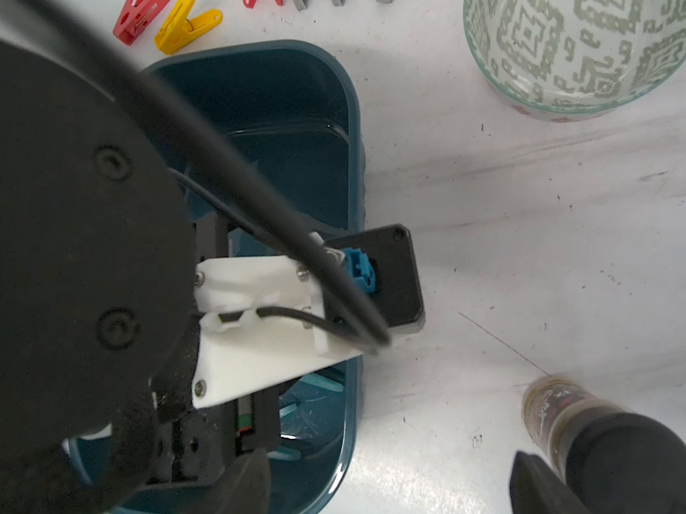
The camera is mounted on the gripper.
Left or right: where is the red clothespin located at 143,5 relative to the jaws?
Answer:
left
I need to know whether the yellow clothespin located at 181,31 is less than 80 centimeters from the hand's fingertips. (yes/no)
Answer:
yes
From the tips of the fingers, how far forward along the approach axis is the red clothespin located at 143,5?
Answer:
31.4 centimeters
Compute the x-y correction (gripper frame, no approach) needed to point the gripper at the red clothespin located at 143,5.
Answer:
21.3 centimeters to the left, then 12.2 centimeters up
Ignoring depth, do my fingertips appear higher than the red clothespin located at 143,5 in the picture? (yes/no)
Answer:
no
